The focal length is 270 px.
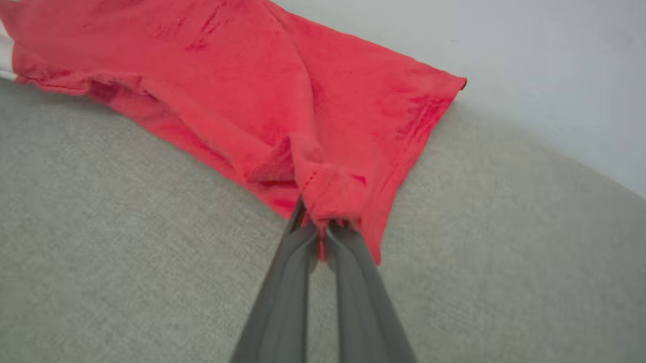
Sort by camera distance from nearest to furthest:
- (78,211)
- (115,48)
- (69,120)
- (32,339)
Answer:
1. (32,339)
2. (78,211)
3. (69,120)
4. (115,48)

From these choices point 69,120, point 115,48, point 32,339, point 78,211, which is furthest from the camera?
point 115,48

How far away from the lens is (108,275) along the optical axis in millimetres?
148

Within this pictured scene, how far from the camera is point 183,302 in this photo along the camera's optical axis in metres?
0.149

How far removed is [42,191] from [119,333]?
11.0 cm

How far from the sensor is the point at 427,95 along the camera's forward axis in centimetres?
24.8

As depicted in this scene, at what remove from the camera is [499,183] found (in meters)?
0.243

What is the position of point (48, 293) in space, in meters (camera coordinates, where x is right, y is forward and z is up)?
(-0.153, 0.139, -0.063)

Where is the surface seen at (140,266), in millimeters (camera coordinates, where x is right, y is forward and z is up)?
(-108, 154, -51)

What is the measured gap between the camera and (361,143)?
0.220m

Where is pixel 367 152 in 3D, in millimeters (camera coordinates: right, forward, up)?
(35, 215, 24)

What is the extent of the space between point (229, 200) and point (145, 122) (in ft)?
0.318

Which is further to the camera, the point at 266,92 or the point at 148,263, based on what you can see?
the point at 266,92

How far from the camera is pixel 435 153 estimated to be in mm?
248

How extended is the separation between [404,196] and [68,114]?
0.274 meters

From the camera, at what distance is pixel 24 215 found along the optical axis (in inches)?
6.10

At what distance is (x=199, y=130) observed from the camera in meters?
0.187

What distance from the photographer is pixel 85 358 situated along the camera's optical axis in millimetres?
129

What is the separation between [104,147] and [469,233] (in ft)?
0.927

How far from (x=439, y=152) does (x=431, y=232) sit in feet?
0.283

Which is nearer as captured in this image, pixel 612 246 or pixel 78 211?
pixel 78 211

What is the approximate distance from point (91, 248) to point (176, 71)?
0.525ft

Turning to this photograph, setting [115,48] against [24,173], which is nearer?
[24,173]
